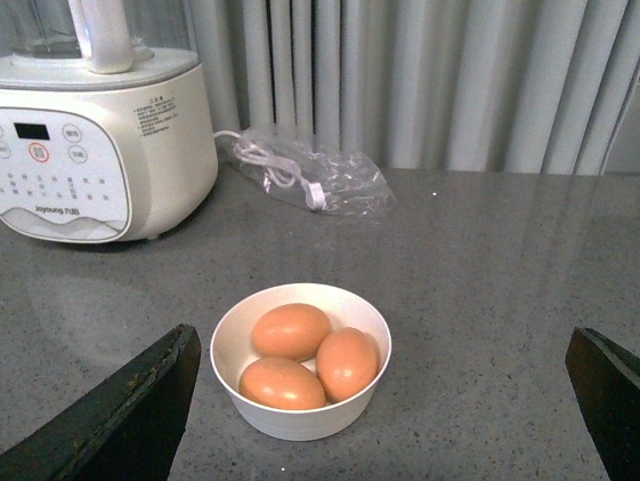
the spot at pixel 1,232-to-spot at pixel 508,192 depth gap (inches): 4
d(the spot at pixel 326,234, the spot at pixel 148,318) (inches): 8
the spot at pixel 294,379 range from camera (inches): 11
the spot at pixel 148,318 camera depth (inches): 16
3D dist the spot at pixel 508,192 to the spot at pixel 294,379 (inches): 18
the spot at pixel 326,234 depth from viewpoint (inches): 20
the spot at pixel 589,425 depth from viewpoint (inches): 4
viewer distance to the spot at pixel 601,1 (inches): 21
